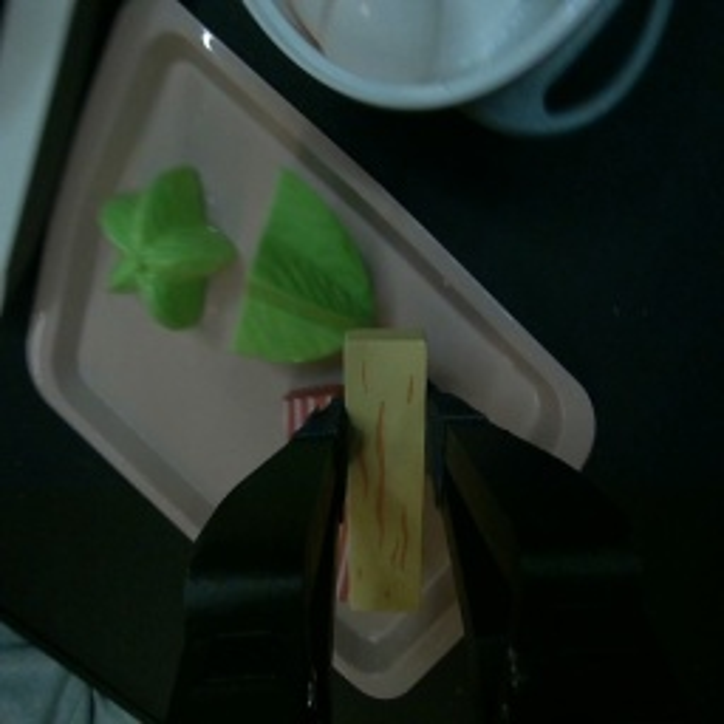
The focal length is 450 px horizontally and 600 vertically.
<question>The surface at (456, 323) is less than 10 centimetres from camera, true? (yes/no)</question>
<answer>no</answer>
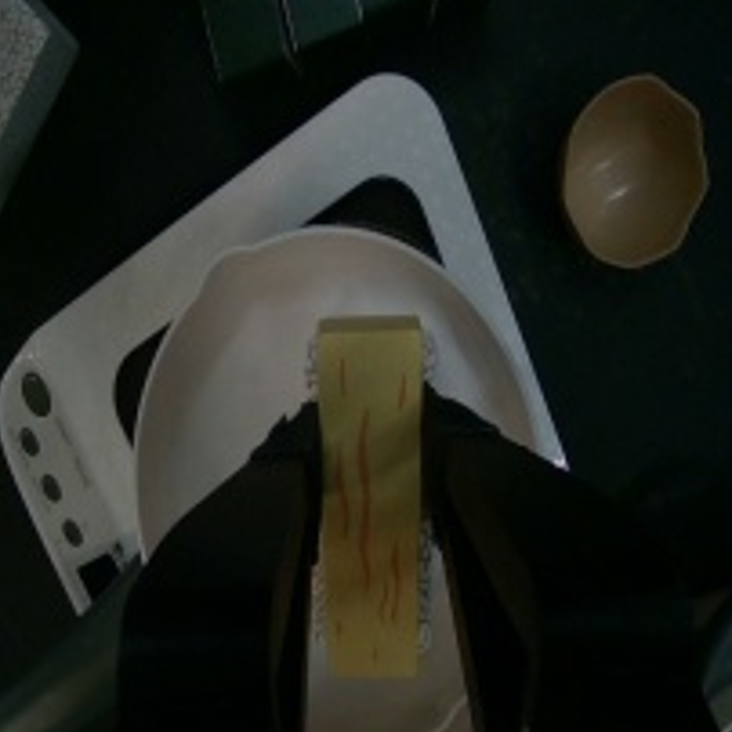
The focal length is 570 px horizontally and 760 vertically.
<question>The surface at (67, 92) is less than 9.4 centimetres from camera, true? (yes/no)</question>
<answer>no</answer>
